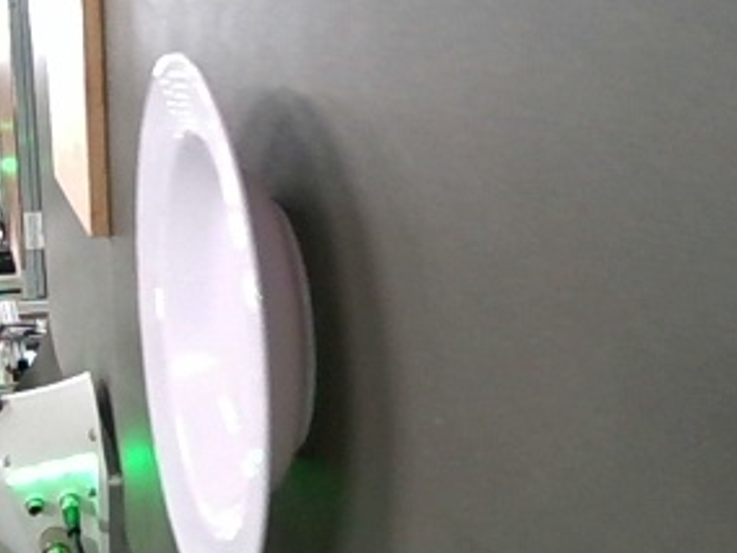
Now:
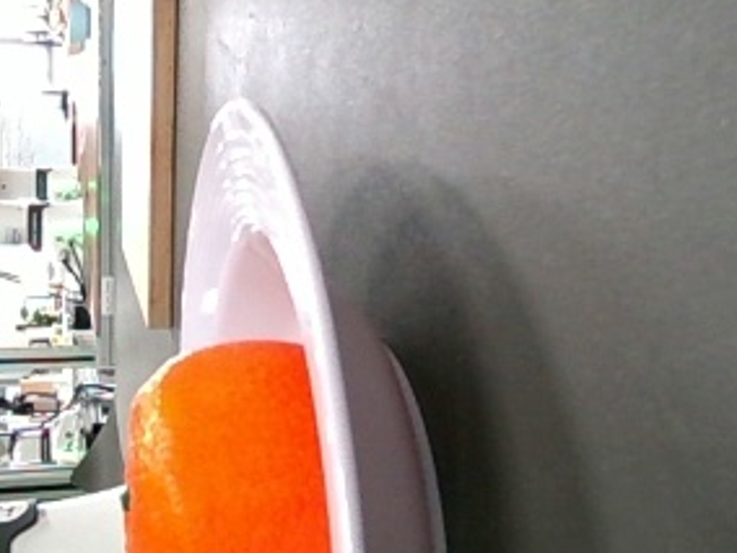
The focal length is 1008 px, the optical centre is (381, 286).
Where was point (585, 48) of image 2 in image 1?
[361, 22]
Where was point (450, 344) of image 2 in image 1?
[311, 185]
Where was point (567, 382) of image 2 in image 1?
[362, 189]
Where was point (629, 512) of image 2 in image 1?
[387, 242]
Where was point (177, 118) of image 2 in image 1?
[106, 60]
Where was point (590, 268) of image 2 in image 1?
[368, 131]
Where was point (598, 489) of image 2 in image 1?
[376, 237]
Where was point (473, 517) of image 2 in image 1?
[327, 277]
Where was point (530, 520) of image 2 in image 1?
[351, 266]
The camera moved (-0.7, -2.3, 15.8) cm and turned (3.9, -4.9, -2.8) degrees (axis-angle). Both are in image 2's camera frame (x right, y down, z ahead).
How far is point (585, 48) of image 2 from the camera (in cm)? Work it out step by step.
In image 1: (361, 22)
Lens distortion: small
With the camera's turn undone = (361, 22) rotated by (-3.9, 4.9, 2.8) degrees = (458, 95)
Parallax in x = 458 - 585 = -127 px
Pixels from centre = 458 - 381 = 77 px
Depth = (focal length · move right - pixels from centre · move ahead) / parallax = (1008 · (-0.7) - 77 · 15.8) / (-127) = (-705.6 - 1216.6) / (-127) = -1922.2 / (-127) = 15.1 cm
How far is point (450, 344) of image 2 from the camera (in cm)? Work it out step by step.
In image 1: (311, 185)
Lens distortion: small
With the camera's turn undone = (311, 185) rotated by (-3.9, 4.9, 2.8) degrees = (401, 253)
Parallax in y = 253 - 344 = -91 px
Pixels from centre = 253 - 286 = -33 px
Depth = (focal length · move down - pixels from centre · move ahead) / parallax = (1008 · (-2.3) - (-33) · 15.8) / (-91) = (-2318.4 - (-521.4)) / (-91) = -1797 / (-91) = 19.7 cm
